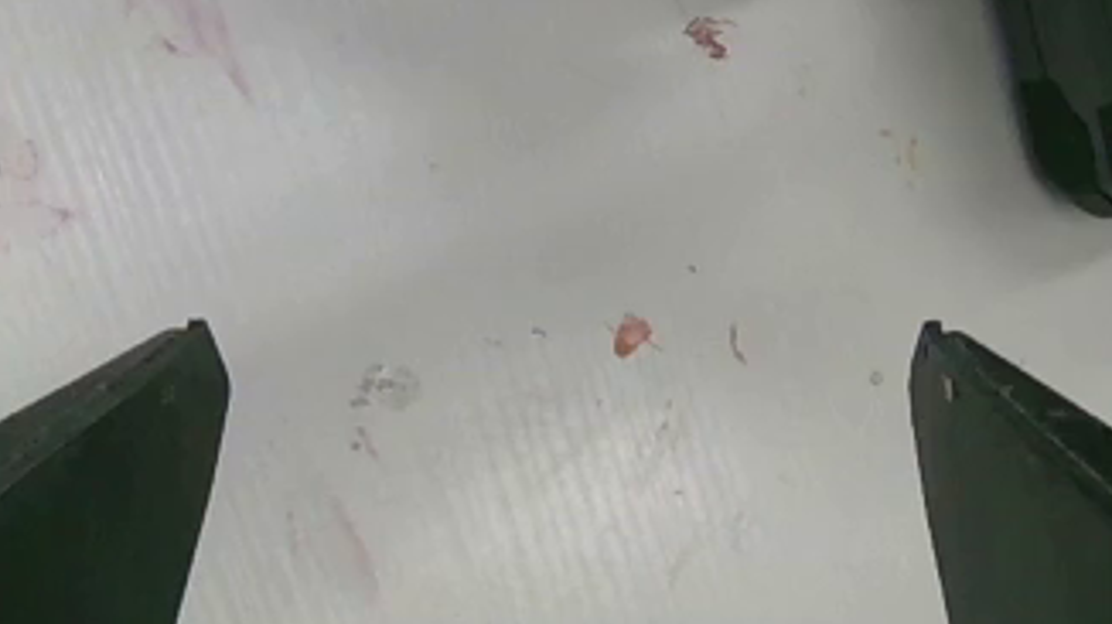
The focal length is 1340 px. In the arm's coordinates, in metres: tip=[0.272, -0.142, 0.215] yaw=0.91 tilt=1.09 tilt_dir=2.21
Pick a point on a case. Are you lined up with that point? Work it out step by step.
Case: pixel (1110, 63)
Going straight down, the gripper lands at: (225, 387)
Offset right in the image ~ 0.247 m
Offset up in the image ~ 0.097 m
Image right, in the arm's axes = (cos(yaw), sin(yaw)) = (cos(0.91), sin(0.91)) = (0.614, 0.790)
Image up, in the arm's axes = (-sin(yaw), cos(yaw)) = (-0.790, 0.614)
Move = offset right * image right + offset up * image up = 0.247 * (0.614, 0.790) + 0.097 * (-0.790, 0.614) = (0.075, 0.255) m
New position = tip + move = (0.272, -0.142) + (0.075, 0.255) = (0.347, 0.113) m
Length of the move = sqrt(0.075**2 + 0.255**2) = 0.266 m
Lined up (within 0.02 m)? 0.266 >= 0.02, so no
